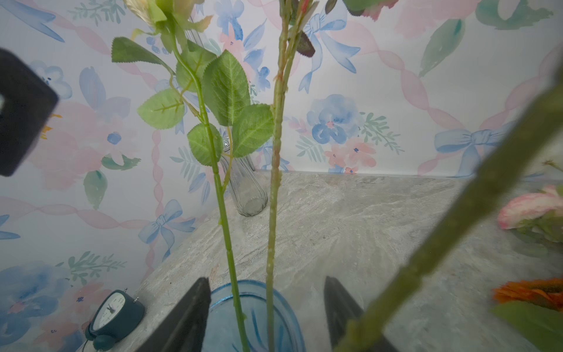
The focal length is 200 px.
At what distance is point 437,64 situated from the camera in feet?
1.24

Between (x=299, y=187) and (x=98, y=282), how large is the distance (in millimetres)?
586

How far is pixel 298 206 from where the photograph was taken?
54.6 centimetres

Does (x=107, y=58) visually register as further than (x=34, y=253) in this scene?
Yes

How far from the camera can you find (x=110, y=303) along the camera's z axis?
442 millimetres

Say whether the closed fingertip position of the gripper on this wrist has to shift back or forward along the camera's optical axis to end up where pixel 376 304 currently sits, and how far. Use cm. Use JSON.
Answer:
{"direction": "back", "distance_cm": 2.7}

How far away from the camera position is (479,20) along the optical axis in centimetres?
32.3

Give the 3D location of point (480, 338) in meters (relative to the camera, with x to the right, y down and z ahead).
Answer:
(0.259, 0.182, 0.237)

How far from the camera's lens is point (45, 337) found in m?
0.44

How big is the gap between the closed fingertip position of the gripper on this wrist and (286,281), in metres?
0.33

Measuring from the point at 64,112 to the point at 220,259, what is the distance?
471 mm

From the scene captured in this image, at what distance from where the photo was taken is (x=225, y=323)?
0.489ft

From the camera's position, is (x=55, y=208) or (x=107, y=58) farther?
(x=107, y=58)

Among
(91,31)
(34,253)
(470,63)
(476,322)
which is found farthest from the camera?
(91,31)

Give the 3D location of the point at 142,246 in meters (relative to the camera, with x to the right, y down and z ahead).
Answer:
(-0.361, 0.193, 0.579)

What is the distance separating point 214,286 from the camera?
437 mm

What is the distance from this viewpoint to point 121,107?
1.711ft

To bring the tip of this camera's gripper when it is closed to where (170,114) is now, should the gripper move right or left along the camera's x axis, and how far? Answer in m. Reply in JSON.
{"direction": "left", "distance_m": 0.087}

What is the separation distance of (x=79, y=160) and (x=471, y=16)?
0.82 m

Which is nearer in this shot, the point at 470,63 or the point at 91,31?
the point at 470,63

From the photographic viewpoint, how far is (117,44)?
0.16m

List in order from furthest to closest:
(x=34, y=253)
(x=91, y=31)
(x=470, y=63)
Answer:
(x=91, y=31) > (x=34, y=253) > (x=470, y=63)

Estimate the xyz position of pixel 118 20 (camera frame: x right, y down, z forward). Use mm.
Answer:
(-380, -378, 510)

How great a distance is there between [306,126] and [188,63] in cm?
48.8

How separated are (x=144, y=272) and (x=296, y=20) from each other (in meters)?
0.70

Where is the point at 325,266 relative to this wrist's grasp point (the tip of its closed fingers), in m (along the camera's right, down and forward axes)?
(0.116, 0.113, 0.285)

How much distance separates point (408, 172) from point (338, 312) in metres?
0.55
